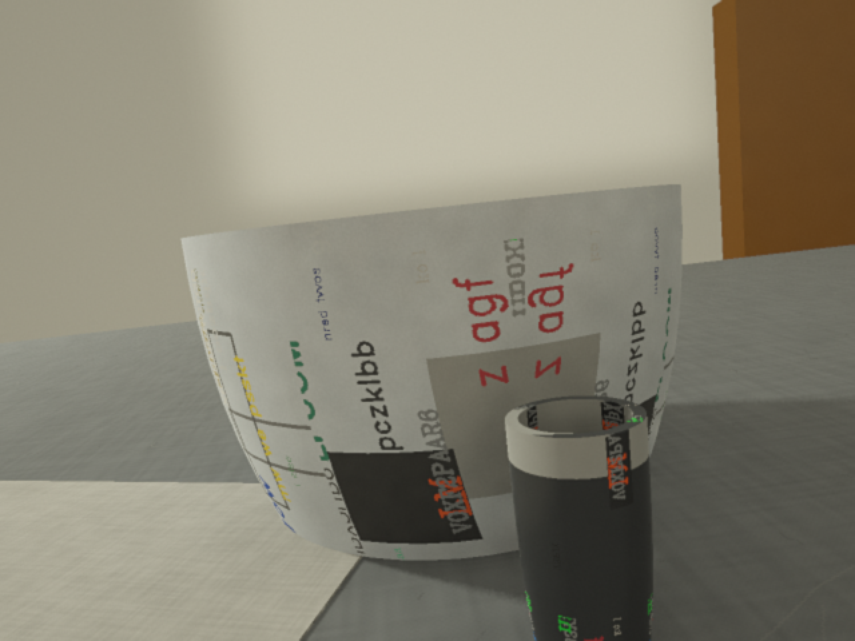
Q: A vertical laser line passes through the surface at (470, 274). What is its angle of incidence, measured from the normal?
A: about 87 degrees
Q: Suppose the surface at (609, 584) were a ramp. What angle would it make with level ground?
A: about 87 degrees
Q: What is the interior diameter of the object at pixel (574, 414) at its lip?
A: about 0.030m
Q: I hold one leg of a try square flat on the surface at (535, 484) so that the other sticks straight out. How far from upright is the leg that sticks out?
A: about 90 degrees
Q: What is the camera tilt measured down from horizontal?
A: about 8 degrees
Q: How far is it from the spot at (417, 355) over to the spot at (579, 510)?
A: about 0.070m
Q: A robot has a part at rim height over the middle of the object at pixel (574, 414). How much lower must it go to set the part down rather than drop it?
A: about 0.057m
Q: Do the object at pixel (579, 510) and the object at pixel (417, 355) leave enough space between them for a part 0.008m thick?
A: yep
